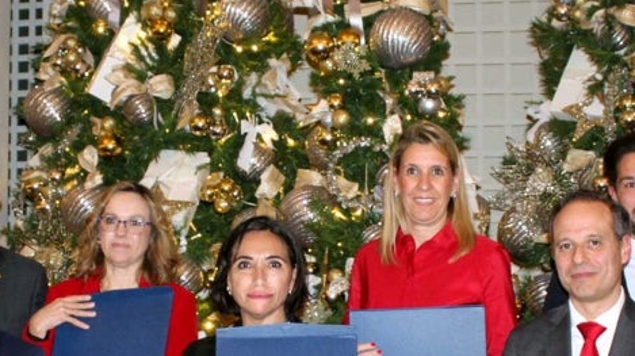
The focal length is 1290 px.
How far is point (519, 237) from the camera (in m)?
4.363
